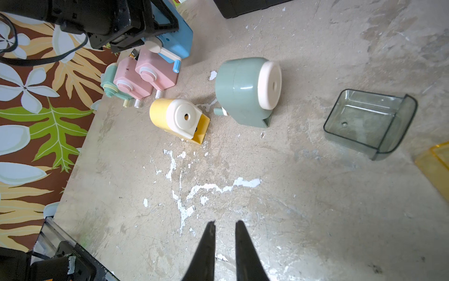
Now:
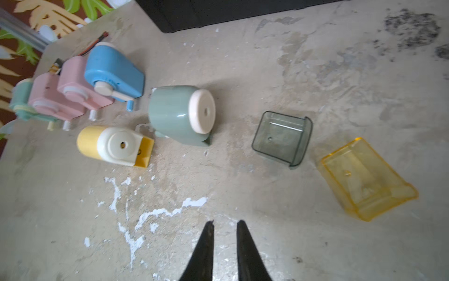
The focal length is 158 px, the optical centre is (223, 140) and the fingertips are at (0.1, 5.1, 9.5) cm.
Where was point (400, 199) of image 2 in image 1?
out of view
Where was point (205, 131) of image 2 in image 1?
[270, 106]
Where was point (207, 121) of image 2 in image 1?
[273, 96]
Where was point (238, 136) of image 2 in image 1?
[303, 119]
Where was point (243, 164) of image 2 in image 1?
[306, 150]
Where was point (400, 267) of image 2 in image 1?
out of view
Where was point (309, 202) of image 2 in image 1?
[399, 203]
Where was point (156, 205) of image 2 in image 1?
[207, 180]
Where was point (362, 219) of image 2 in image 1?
out of view
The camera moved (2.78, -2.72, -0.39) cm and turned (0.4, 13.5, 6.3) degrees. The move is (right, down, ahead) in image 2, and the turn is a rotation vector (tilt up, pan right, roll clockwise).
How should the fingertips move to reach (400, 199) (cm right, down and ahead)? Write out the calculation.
Match in image 1: out of view, so can't triangulate
Depth by eye ≈ 13.6 cm
Right of the camera ≈ 15.4 cm
Down from the camera ≈ 4.8 cm
Offset = (right, down, depth) − fingertips = (15.4, 4.8, 13.6) − (0.1, 5.1, 9.5) = (15.3, -0.3, 4.1) cm
Is that point where the fingertips would close? no
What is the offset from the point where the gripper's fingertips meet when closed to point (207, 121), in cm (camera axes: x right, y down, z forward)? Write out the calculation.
Match in image 1: (273, 96)
Lens distortion: small
With the camera's turn undone = (273, 96) rotated by (-0.4, -13.5, -6.3) degrees = (229, 96)
Disparity in y = 96 − 121 = -25 px
Pixels from centre = 96 − 140 = -44 px
Depth = (focal length × move down − pixels from centre × move ahead) ÷ disparity = (158 × (-2.72) − (-44) × (-0.39)) ÷ (-25) = (-429.76 − 17.16) ÷ (-25) = -446.92 ÷ (-25) = 17.9 cm
Right of the camera ≈ -1.9 cm
Down from the camera ≈ -1.9 cm
Offset = (right, down, depth) − fingertips = (-1.9, -1.9, 17.9) − (0.1, 5.1, 9.5) = (-2.0, -7.0, 8.4) cm
Is that point where the fingertips would close? no
